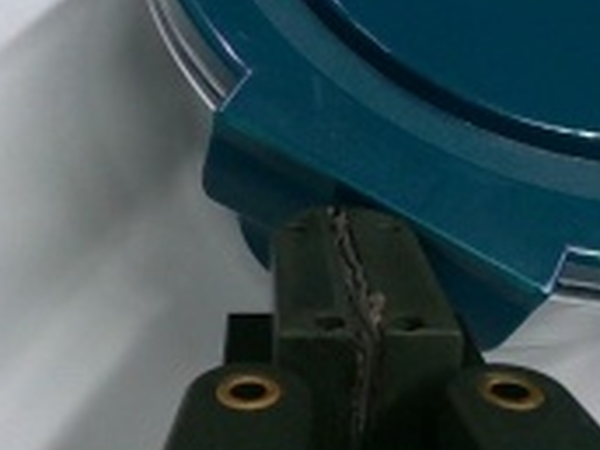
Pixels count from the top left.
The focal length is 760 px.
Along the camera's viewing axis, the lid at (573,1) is 4 inches out.
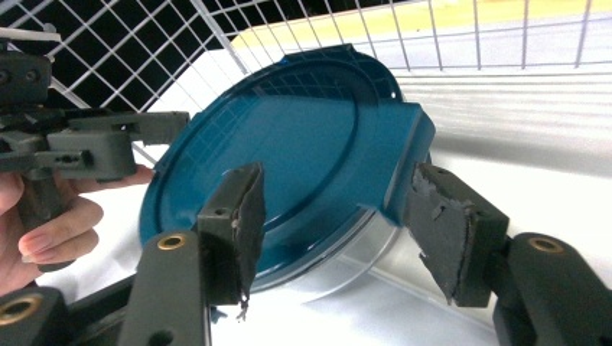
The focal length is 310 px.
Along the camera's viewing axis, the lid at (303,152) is 6 inches out.
